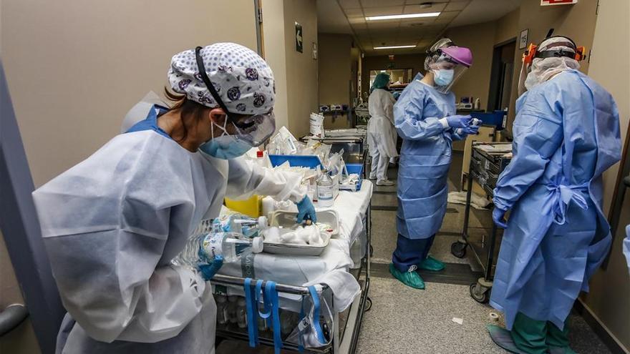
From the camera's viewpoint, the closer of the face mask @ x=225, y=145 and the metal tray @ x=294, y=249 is the face mask.
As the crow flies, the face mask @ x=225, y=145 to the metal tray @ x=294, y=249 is 0.399 meters.
